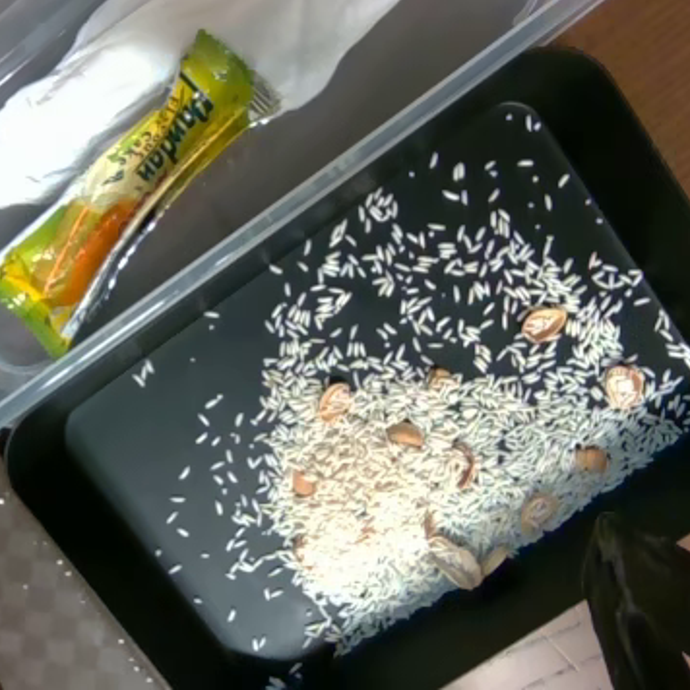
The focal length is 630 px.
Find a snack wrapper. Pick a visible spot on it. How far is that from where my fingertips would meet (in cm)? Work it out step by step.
Where the fingertips would meet: at (266, 569), depth ≈ 9.5 cm
Snack wrapper: at (47, 274), depth ≈ 25.1 cm
Forward = object depth − fingertip depth = 25.1 − 9.5 = 15.6 cm
Right of the fingertips ≈ -8.8 cm
Down from the fingertips ≈ -6.0 cm
Total distance = √(forward² + right² + down²) = √(15.6² + (-8.8)² + (-6.0)²) = 18.9 cm
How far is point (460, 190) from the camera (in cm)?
26.4
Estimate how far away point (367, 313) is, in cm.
27.1
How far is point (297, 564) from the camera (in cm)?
28.7
